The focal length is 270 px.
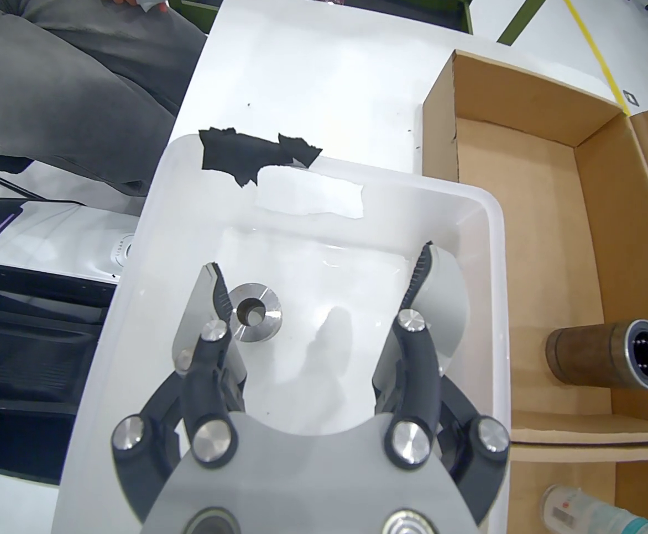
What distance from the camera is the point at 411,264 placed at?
9.52 inches

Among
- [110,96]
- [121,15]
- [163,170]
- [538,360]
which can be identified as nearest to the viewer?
[163,170]

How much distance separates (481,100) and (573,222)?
0.555 feet

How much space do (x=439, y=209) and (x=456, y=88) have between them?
0.187 meters

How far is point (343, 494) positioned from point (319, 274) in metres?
0.187

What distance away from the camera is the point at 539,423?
0.587ft

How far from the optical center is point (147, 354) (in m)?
0.154

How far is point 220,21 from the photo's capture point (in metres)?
0.303

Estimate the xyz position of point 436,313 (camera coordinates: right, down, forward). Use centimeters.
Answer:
(4.0, 1.7, 9.4)

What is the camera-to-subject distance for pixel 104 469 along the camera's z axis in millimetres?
114

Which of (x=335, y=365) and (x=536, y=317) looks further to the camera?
(x=536, y=317)

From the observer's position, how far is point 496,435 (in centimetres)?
6.9

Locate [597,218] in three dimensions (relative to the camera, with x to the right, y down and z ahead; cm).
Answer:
(30.2, -5.3, 27.0)

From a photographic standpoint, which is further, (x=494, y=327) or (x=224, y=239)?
(x=224, y=239)

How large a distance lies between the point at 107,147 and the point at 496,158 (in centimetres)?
52.8

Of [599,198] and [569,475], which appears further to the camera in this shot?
[599,198]

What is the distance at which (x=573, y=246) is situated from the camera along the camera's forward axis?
0.268 m

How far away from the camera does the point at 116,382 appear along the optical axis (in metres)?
0.119

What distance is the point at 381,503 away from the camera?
0.050 meters

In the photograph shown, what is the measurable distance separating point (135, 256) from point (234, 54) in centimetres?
29.5

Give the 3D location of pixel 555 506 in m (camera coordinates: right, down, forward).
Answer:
(0.184, 0.191, 0.188)

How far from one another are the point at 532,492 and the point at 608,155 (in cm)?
35.0

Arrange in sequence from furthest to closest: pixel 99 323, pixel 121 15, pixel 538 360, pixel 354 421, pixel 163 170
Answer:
1. pixel 99 323
2. pixel 121 15
3. pixel 538 360
4. pixel 354 421
5. pixel 163 170
